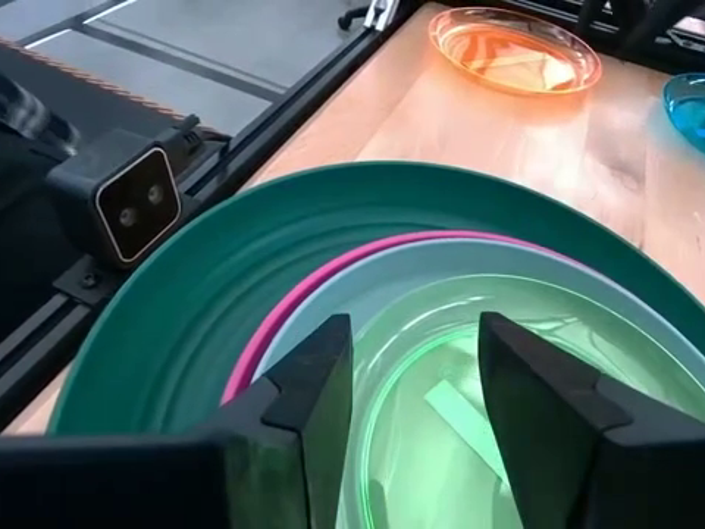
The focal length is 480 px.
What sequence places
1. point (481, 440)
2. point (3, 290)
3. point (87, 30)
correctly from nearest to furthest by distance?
point (481, 440) < point (3, 290) < point (87, 30)

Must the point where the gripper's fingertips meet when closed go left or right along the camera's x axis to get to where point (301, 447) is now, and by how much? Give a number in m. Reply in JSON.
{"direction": "left", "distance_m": 0.021}

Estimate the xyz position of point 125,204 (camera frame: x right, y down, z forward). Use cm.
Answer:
(-9.4, -2.5, 20.0)

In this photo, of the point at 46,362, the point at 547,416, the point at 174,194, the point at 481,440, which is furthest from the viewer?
the point at 174,194

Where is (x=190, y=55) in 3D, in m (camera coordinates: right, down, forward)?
(-0.684, -0.882, 2.028)

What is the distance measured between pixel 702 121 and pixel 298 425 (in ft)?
1.506

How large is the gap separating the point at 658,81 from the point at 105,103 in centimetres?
174.1

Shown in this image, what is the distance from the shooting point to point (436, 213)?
235 millimetres

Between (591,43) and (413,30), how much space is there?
0.596ft

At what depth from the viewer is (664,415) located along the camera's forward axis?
0.062m

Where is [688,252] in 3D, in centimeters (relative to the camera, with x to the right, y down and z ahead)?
(21.2, -0.8, 29.2)

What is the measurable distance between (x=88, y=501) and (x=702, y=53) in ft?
1.885

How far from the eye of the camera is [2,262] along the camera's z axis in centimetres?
40.3

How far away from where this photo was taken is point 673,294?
0.200 metres

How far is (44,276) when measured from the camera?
0.403m

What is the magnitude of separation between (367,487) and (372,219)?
4.73 inches

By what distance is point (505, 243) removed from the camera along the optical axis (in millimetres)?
192

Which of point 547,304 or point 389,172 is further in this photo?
point 389,172

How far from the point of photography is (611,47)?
1.521ft

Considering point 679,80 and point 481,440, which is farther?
point 679,80

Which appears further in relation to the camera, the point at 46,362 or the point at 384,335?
the point at 46,362

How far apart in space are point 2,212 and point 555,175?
46.0 cm

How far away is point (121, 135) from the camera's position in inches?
8.10

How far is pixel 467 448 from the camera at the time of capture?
0.542 ft

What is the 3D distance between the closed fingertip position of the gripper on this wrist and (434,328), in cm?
7.2

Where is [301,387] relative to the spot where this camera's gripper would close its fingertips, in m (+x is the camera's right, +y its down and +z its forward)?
(-0.022, -0.001, -0.038)

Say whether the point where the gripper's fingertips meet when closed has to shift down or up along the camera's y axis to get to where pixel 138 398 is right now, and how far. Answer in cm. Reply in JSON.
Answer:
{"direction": "down", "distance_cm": 2.6}
